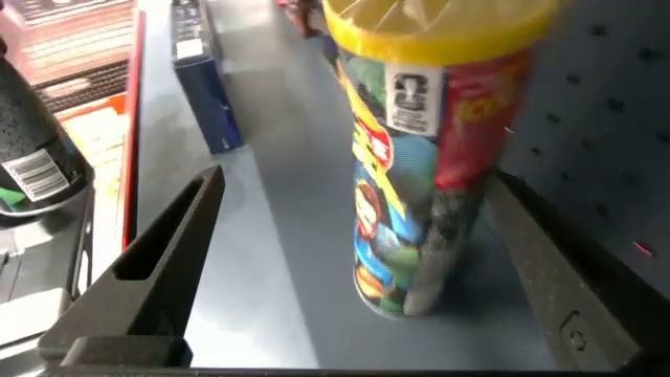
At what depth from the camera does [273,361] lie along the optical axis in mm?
231

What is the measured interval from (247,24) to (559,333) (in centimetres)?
55.7

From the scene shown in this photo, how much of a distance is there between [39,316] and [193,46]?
0.343m

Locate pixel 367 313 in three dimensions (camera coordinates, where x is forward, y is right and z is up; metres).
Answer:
(0.251, 0.026, -0.092)

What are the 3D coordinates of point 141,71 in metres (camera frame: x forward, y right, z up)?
(0.484, -0.270, 0.165)

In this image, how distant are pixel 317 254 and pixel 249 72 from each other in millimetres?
276

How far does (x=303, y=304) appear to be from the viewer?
258 mm

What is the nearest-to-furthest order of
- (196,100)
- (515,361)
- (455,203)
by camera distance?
(455,203)
(515,361)
(196,100)

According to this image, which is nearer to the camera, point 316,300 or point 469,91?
point 469,91

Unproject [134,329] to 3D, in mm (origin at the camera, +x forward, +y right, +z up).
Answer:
(65, -38, -27)

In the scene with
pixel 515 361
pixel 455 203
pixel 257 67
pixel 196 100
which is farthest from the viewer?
pixel 257 67

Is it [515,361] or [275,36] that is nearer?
[515,361]

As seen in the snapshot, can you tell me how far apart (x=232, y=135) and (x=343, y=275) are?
184mm

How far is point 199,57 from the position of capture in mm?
288

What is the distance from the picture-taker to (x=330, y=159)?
0.337 m

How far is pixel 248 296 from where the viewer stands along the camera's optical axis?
25.9 centimetres

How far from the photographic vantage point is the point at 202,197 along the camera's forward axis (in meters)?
0.101

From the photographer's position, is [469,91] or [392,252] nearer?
[469,91]

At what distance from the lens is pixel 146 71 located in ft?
1.568

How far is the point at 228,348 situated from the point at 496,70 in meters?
0.229

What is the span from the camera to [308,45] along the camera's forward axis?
463 millimetres

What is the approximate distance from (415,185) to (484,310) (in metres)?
0.160

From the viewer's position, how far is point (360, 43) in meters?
0.100
